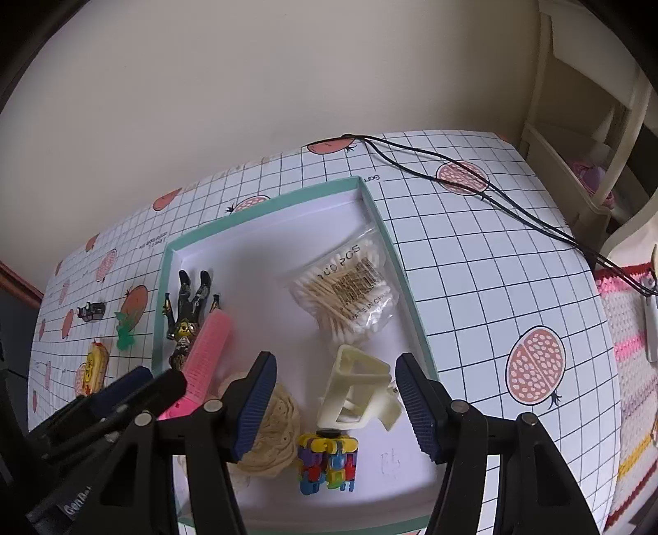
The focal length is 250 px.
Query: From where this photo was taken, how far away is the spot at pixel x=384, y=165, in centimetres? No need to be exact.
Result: 27 centimetres
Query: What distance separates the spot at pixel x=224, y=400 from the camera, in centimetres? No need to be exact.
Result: 8 centimetres
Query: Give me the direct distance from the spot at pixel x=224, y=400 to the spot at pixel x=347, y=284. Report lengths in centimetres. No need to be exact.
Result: 12 centimetres
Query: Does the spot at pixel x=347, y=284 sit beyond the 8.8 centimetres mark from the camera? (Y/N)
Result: Y
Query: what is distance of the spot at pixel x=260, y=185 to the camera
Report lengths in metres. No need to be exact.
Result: 0.30 metres
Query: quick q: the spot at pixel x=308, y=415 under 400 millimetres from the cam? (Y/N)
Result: Y
